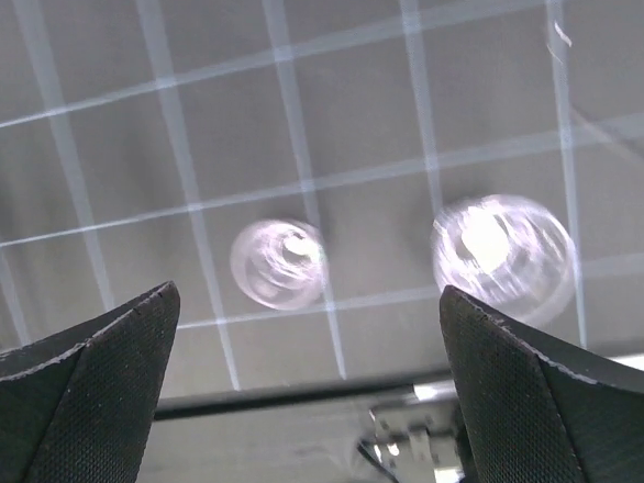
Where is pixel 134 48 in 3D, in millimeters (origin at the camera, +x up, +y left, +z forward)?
(166, 161, 365)

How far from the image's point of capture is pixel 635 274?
1.151 ft

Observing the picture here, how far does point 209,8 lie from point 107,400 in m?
0.346

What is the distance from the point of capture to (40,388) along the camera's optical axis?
73 millimetres

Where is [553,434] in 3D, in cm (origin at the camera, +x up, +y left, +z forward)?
(-3.6, -4.3, 8.0)

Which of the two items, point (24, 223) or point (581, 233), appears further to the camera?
point (24, 223)

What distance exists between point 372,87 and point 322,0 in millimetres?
79

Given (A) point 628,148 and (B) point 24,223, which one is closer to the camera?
(A) point 628,148

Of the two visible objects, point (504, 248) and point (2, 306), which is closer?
point (504, 248)

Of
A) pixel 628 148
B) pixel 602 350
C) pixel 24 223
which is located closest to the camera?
pixel 628 148

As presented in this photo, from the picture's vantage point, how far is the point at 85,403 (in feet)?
0.289

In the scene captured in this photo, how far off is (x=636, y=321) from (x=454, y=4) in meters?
0.297

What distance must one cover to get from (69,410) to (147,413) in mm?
43

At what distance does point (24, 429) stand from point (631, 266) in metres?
0.411

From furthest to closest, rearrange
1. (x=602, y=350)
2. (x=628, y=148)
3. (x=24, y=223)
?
1. (x=24, y=223)
2. (x=602, y=350)
3. (x=628, y=148)

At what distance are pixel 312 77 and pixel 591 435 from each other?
333mm

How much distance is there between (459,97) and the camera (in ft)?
1.122

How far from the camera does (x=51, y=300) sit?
41.9cm

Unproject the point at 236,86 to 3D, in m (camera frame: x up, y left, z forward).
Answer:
(0.131, 0.072, 0.361)

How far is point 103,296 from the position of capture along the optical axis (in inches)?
16.22

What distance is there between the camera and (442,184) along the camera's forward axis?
0.356m

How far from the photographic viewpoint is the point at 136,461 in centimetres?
11.5

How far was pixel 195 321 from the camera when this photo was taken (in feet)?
1.328
